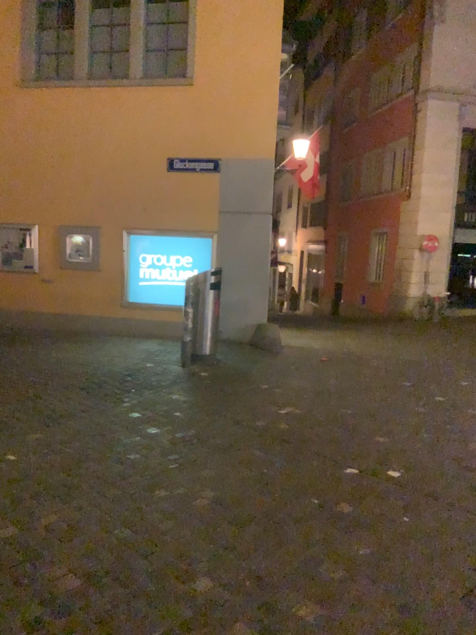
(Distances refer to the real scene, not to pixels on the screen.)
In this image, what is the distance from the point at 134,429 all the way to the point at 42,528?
1591 mm

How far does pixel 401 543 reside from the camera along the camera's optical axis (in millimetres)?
2777

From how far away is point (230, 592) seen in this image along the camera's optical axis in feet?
7.64

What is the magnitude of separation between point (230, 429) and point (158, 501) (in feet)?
4.59

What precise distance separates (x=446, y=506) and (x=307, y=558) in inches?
44.2

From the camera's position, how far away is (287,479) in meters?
3.53

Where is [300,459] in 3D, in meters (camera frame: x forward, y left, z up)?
(3.87, -0.46, -1.08)

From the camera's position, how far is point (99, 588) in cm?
233

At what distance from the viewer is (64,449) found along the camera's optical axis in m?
3.86

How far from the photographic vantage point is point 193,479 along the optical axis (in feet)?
11.4

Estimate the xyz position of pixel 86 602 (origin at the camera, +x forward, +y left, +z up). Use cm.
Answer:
(224, 63, -123)

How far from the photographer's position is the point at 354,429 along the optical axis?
4.56 m

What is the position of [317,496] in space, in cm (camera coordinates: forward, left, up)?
(328, -50, -115)

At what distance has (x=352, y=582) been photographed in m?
2.42

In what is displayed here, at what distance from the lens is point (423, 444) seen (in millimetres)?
4289
